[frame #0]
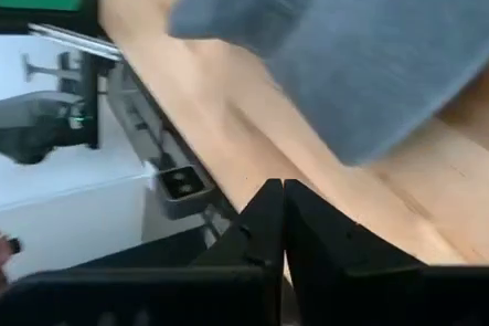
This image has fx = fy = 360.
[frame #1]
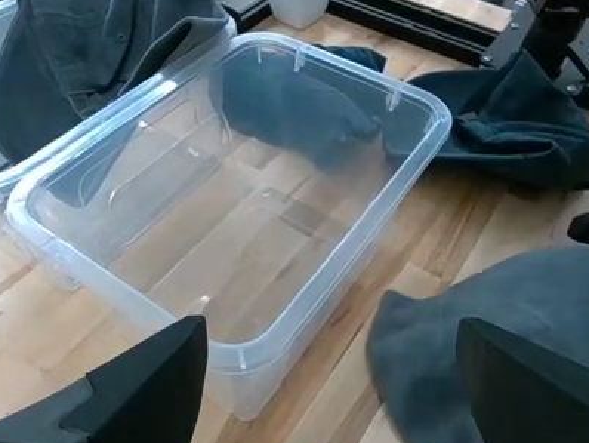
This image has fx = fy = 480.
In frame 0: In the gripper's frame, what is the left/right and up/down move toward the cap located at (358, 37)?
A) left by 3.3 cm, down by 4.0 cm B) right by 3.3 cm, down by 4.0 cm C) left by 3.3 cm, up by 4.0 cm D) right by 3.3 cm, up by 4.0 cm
D
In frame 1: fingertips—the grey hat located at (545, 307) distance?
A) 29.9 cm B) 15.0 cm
A
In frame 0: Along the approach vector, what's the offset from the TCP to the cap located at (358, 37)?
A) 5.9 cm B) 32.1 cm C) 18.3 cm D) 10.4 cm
A
